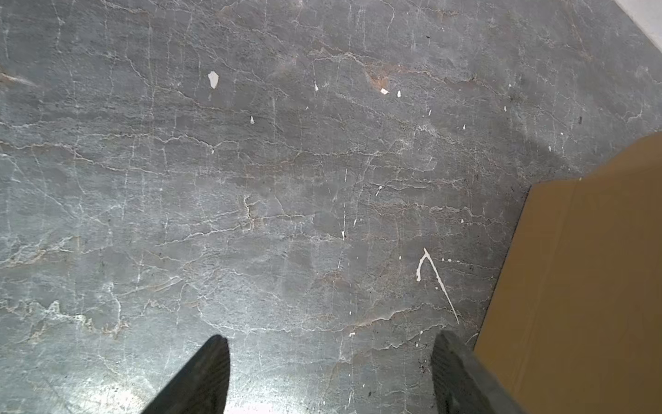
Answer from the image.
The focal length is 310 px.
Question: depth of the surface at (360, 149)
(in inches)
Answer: approx. 9.4 inches

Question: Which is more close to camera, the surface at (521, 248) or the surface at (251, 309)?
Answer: the surface at (251, 309)

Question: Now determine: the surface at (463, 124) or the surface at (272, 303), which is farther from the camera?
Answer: the surface at (463, 124)

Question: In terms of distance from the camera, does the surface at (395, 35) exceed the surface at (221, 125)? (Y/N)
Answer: Y

